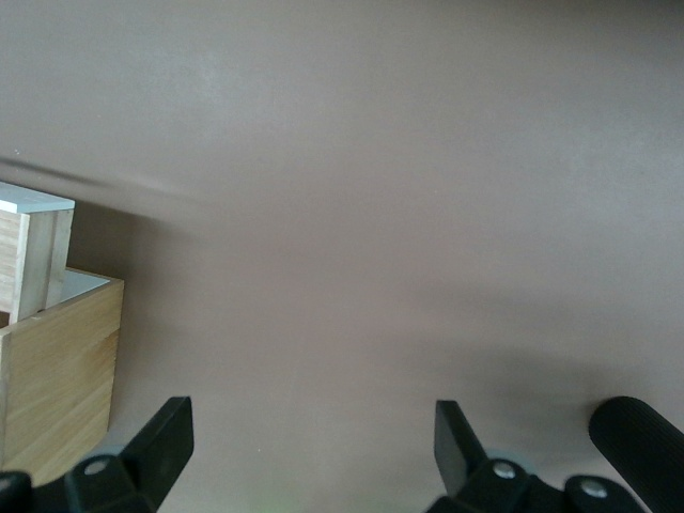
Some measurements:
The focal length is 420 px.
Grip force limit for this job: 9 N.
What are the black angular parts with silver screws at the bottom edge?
They are the fingers of the robot's gripper.
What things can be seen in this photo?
Light wooden box-like pieces, black gripper fingers, a black rod-shaped part and a plain greyish surface.
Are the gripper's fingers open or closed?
Open
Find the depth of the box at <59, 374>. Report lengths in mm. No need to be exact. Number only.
489
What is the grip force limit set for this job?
The grip force limit is 9 N.
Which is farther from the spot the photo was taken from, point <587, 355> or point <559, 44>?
point <587, 355>
